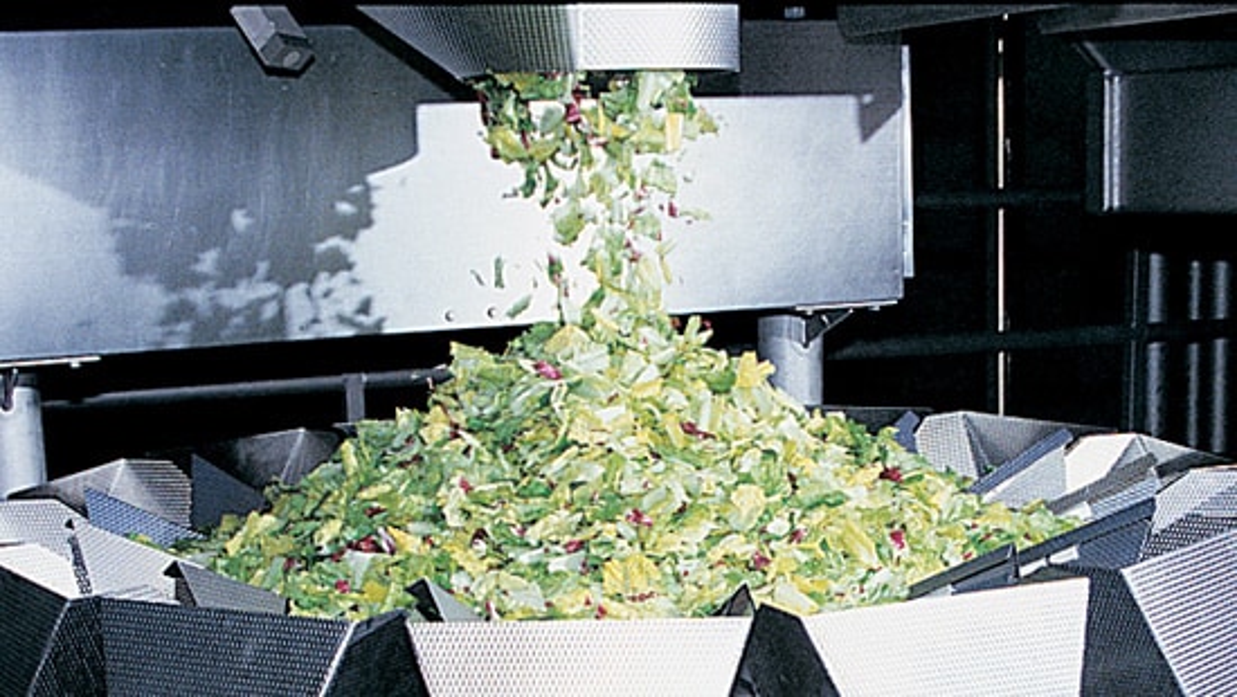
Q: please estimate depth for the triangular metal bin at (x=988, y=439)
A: The camera is 368.9 cm from the triangular metal bin at (x=988, y=439).
